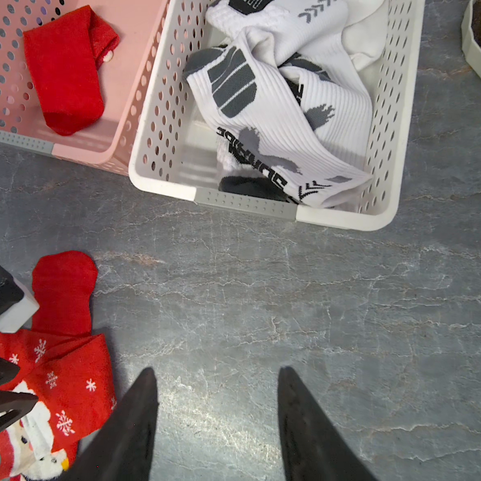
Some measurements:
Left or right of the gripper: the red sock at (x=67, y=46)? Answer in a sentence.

In the photo, the red sock at (x=67, y=46) is found to the left of the gripper.

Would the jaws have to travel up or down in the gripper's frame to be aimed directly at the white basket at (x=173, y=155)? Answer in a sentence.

To aim directly at the white basket at (x=173, y=155), the end effector must shift, in its own frame, up.

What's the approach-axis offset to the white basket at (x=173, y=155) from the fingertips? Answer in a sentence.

In the pointing direction, the distance still to close between the jaws and the white basket at (x=173, y=155) is 9.4 inches.

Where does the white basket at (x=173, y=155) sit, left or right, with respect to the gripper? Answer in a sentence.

To grasp the white basket at (x=173, y=155), the jaws have to slide left.

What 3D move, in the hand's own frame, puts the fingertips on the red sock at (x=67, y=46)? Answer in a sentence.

In the end effector's own frame, reaching the red sock at (x=67, y=46) takes a move of 7.5 inches to the left, 5.0 inches up and 13.4 inches forward.

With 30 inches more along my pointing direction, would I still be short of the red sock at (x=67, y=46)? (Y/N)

N.

